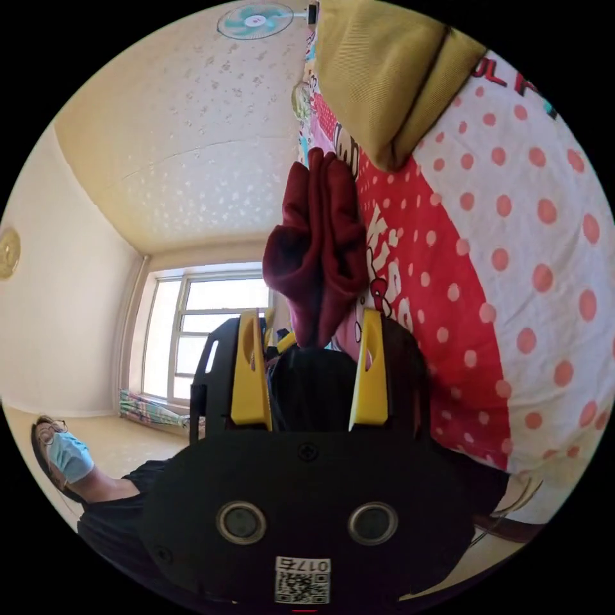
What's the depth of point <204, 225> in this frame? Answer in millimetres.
That's 1867 millimetres.
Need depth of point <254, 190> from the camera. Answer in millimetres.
About 1510 millimetres.
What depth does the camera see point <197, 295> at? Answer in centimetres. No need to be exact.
Roughly 231 centimetres.
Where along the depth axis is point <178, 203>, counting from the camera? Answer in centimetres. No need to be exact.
Somewhere near 145 centimetres.
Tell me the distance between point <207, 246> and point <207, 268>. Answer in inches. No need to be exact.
Close to 13 inches.
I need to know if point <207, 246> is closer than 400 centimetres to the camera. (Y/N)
Y.
